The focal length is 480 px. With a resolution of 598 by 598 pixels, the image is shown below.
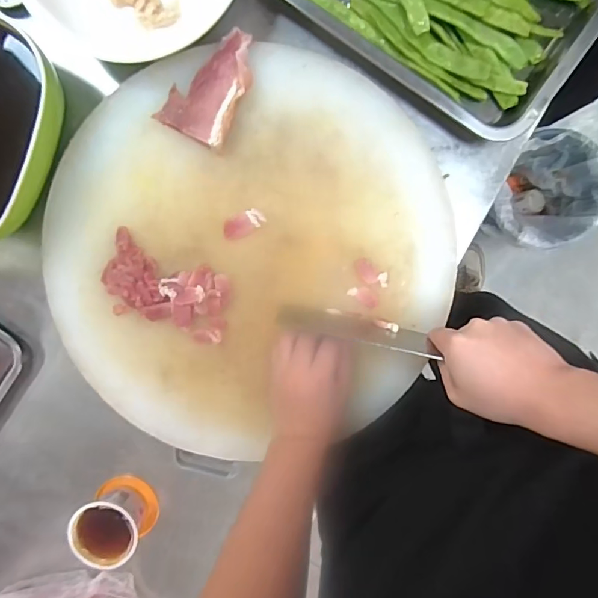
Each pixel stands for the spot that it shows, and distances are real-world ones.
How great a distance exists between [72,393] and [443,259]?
48.4cm

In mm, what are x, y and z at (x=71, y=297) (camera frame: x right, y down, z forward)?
(-265, -2, 557)

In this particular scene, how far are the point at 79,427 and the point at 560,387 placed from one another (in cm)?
55.5

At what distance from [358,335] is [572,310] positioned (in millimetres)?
1065

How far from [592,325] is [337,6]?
1184 millimetres

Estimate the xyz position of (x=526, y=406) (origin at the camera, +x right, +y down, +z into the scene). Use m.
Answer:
(0.182, 0.086, 0.383)

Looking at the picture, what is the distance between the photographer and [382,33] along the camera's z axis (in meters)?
0.530

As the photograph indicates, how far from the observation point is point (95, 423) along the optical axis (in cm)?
62.2

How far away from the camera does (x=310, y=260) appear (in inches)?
21.35

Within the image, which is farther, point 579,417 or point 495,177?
point 495,177

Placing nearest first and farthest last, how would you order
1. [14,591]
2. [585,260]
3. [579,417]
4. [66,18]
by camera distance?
[579,417] → [66,18] → [14,591] → [585,260]

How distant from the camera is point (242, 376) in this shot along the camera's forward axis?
567 millimetres

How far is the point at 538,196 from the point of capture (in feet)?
4.035

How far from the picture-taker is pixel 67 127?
567 mm

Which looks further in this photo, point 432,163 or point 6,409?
point 6,409

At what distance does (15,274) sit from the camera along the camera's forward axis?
0.593 metres

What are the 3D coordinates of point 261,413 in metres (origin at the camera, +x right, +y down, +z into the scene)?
(-0.044, 0.135, 0.565)

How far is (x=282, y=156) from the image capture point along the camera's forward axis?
20.89 inches

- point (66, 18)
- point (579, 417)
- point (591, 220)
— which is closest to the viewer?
point (579, 417)

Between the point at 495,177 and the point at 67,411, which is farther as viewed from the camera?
the point at 67,411

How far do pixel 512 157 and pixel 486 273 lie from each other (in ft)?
2.774

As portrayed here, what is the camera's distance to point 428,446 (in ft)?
1.487

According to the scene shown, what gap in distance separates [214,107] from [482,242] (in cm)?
102.3
